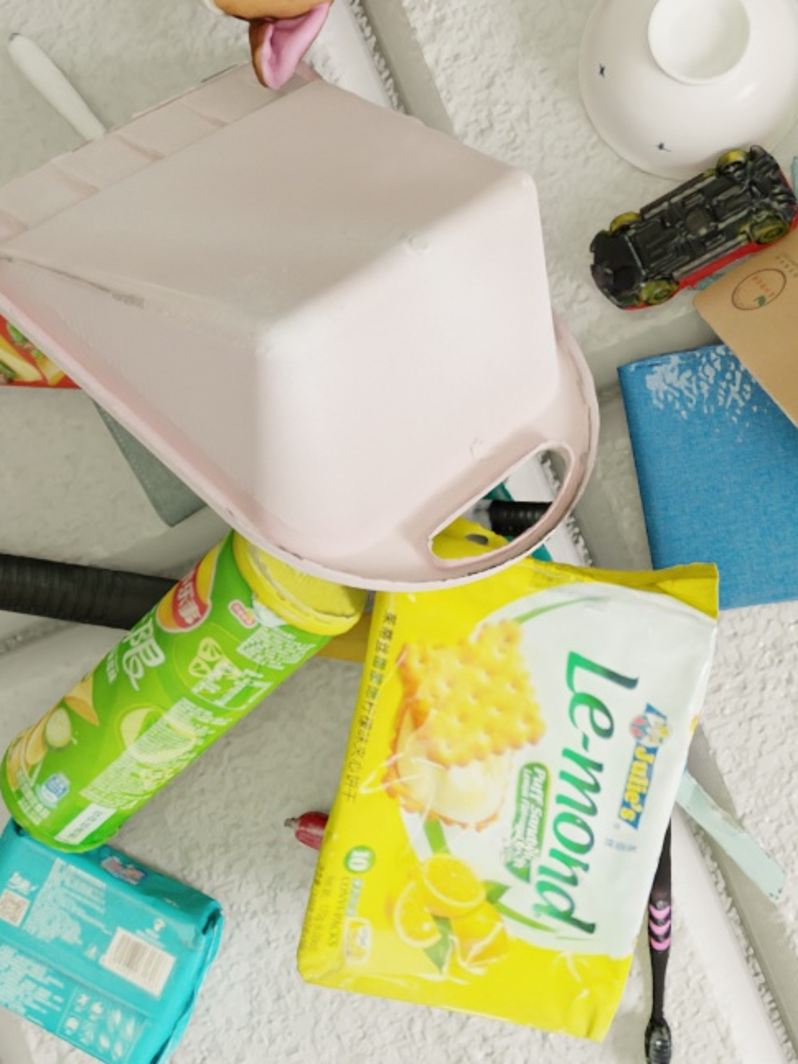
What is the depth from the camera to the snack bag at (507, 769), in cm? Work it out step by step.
Opposite edges: (556, 563), (457, 1012)
Actual size across the view ≈ 21.8 cm
Apparent size = √((556 − 457)² + (1012 − 563)²) = 460 px
Focal length ≈ 1510 px
Distance = focal length × actual size / apparent size = 1510 × 21.8 / 460 = 71.6 cm
